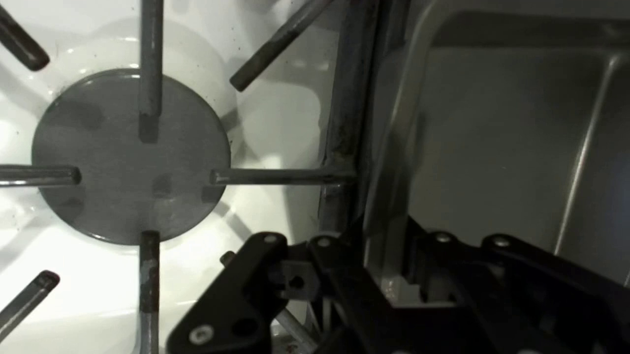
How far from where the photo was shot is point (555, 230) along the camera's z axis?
236 mm

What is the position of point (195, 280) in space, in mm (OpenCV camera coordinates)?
(-74, 62, 220)

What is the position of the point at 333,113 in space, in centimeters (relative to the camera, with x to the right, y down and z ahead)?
(0.9, -3.7, 20.6)

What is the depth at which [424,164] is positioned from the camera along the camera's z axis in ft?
0.624

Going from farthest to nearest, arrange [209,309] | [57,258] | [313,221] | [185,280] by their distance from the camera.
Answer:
[313,221]
[185,280]
[57,258]
[209,309]

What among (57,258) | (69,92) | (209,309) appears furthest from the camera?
(57,258)

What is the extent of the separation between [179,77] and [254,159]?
0.061 m

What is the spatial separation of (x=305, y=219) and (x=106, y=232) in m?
0.120

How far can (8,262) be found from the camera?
0.174 meters

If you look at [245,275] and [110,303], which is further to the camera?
[110,303]

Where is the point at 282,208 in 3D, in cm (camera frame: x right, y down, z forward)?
(-2.3, 1.9, 23.7)

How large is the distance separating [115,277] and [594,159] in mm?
290

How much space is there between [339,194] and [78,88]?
0.446ft

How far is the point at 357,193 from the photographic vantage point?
217 millimetres

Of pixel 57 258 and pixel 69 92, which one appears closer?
pixel 69 92

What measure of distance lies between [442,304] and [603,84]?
0.201m

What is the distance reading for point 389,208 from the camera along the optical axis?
0.435ft

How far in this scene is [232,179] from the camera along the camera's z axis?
15.8 cm

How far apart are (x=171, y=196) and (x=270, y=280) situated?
3.56 inches

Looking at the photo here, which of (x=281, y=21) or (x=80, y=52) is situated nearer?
(x=80, y=52)

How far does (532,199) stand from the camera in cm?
22.3

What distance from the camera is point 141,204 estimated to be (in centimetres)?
16.8

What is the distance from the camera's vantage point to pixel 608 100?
0.707 feet
